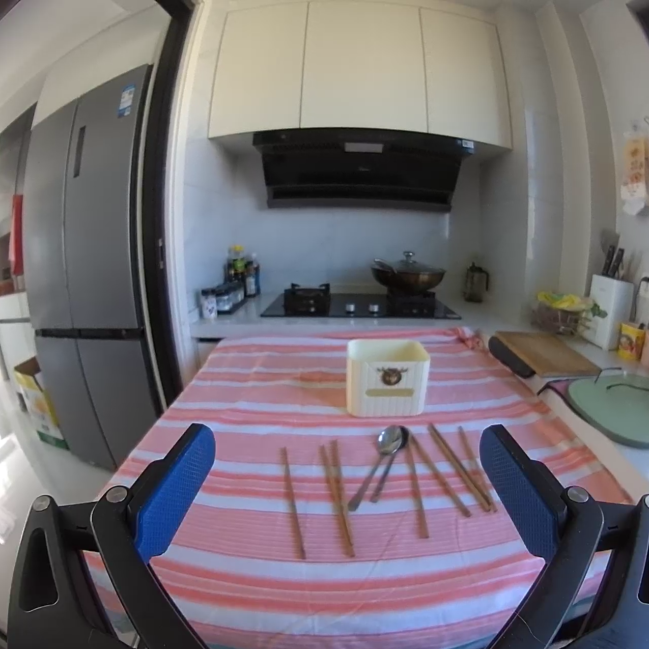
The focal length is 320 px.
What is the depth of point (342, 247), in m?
1.531
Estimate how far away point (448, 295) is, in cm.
157.3
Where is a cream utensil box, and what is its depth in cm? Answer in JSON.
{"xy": [387, 373], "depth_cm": 59.5}
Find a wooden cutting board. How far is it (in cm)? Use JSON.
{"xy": [542, 352], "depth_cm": 75.7}
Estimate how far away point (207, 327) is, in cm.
104.3
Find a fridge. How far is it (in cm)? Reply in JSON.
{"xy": [82, 270], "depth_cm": 90.1}
